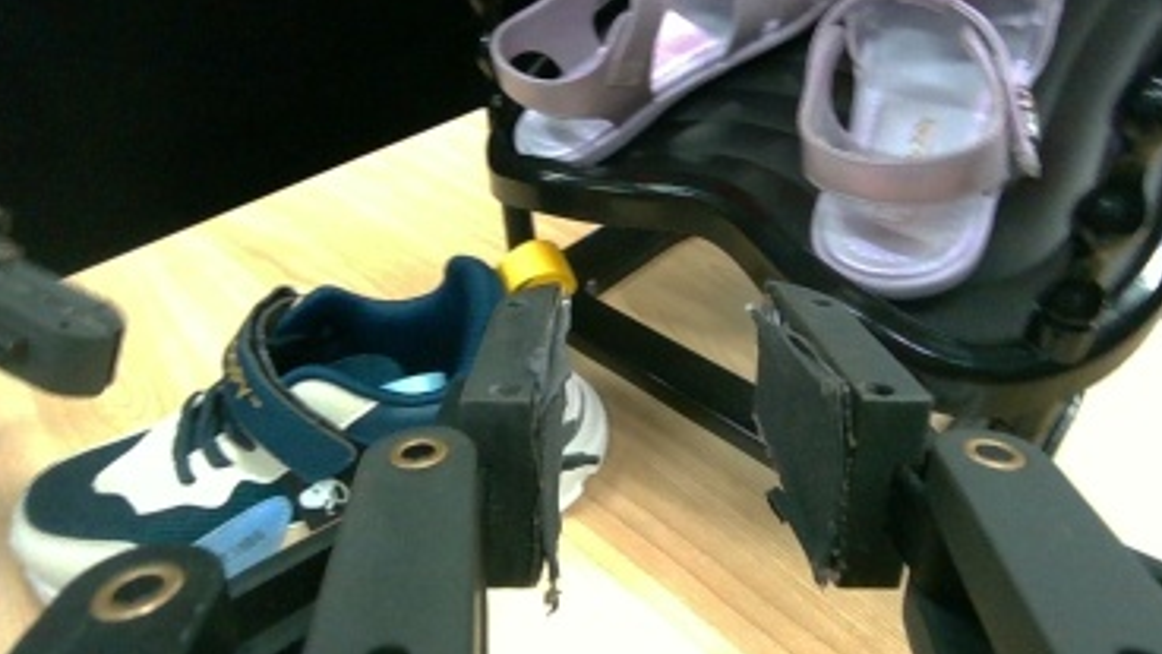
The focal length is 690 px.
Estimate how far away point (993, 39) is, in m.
0.192
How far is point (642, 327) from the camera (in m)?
0.357
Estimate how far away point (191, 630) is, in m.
0.051
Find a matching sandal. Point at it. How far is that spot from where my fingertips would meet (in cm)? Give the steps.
Where the fingertips would meet: pixel (658, 352), depth ≈ 11.2 cm
Matching sandal: pixel (948, 11), depth ≈ 20.0 cm
Ahead = object depth - fingertip depth = 20.0 - 11.2 = 8.8 cm
Right of the fingertips ≈ 9.2 cm
Down from the fingertips ≈ -9.3 cm
Total distance = sqrt(ahead^2 + right^2 + down^2) = sqrt(8.8^2 + 9.2^2 + (-9.3)^2) = 15.8 cm
